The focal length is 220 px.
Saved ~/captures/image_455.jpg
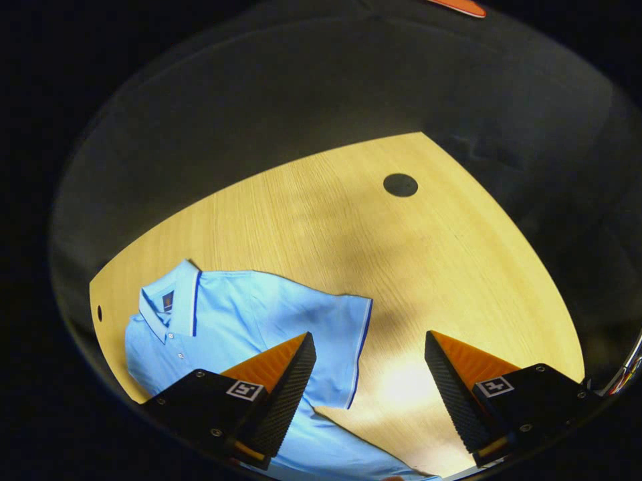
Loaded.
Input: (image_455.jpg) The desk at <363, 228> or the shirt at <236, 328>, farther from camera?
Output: desk
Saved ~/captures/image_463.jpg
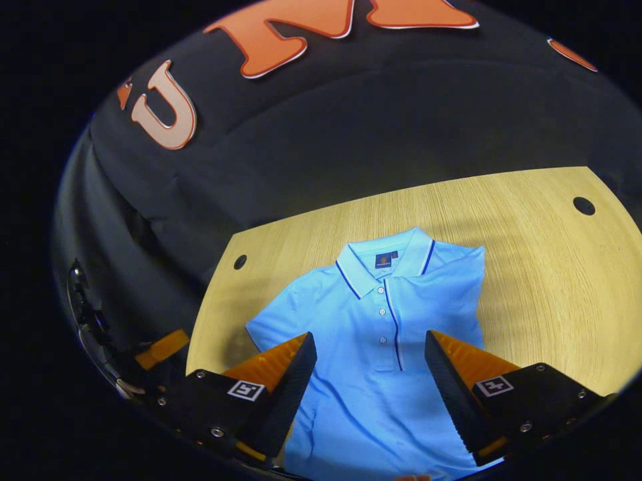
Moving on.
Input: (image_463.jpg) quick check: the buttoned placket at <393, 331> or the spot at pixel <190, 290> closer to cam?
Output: buttoned placket at <393, 331>
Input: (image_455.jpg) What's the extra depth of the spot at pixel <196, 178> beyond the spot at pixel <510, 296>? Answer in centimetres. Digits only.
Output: 15.8
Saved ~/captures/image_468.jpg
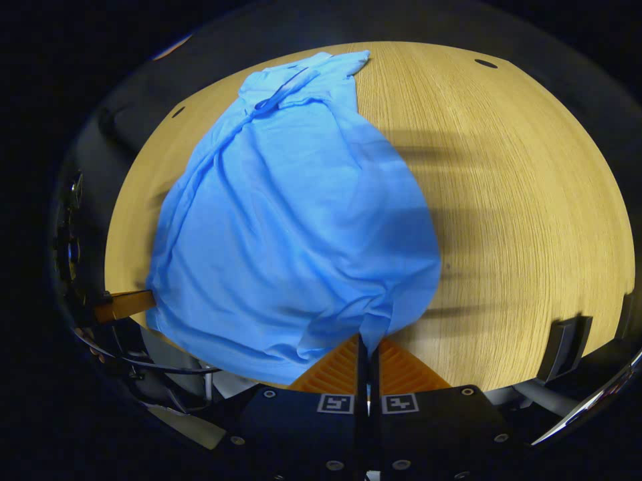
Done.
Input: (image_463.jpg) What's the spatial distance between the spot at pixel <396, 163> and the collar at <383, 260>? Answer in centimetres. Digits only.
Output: 22.6
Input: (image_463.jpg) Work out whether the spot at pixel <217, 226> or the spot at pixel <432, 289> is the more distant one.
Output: spot at pixel <217, 226>
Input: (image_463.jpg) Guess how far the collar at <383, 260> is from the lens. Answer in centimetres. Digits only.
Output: 34.8
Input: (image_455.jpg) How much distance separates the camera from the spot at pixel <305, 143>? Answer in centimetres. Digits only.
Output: 34.0
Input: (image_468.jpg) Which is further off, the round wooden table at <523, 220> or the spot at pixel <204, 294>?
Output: spot at pixel <204, 294>
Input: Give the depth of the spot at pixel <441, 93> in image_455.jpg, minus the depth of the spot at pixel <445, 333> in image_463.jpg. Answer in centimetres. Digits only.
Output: 3.5
